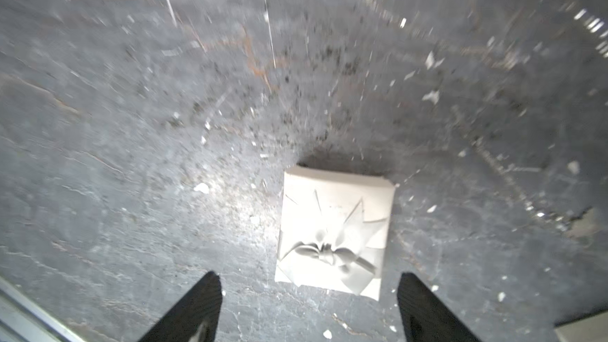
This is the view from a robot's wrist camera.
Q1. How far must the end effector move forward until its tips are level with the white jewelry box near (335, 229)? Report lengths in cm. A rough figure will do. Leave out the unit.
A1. 5

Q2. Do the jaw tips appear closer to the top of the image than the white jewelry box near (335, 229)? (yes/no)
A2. No.

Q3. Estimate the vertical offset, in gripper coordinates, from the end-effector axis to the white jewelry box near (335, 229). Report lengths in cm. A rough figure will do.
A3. 2 down

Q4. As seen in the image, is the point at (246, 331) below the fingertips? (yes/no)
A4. Yes.

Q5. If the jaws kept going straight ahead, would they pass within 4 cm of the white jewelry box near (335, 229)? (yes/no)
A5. Yes.

